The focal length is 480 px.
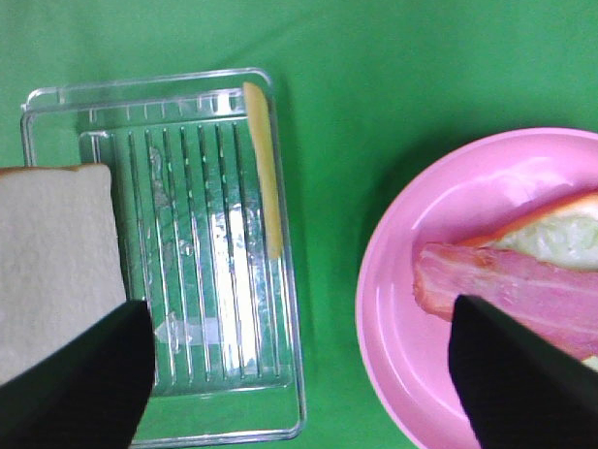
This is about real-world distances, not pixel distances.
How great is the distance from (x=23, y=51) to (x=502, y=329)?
314mm

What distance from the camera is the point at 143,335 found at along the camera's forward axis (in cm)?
11.3

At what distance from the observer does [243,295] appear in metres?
0.301

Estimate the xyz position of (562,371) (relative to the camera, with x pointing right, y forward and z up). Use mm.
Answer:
(45, 83, -25)

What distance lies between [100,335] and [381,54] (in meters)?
0.247

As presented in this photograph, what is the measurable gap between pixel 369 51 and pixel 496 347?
23.2 centimetres

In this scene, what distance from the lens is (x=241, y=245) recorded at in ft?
0.982

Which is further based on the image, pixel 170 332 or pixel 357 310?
pixel 170 332

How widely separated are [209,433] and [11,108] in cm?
23.8

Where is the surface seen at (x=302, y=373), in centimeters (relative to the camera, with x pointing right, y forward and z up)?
(0.2, 30.6, -9.4)

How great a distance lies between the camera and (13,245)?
204 millimetres

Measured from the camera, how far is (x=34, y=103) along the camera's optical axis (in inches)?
11.67

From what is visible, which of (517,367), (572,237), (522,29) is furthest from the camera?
(522,29)

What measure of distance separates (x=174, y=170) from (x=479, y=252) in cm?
18.7

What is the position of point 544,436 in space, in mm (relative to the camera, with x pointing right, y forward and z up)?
(41, 82, -35)

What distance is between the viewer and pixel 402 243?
289 mm

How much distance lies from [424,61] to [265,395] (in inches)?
9.03

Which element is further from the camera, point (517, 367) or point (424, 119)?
point (424, 119)

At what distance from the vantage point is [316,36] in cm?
29.0

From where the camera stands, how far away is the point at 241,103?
29.2 centimetres

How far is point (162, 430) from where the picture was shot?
31.0 cm

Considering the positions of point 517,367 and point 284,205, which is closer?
point 517,367

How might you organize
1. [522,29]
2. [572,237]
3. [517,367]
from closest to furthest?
[517,367] → [572,237] → [522,29]
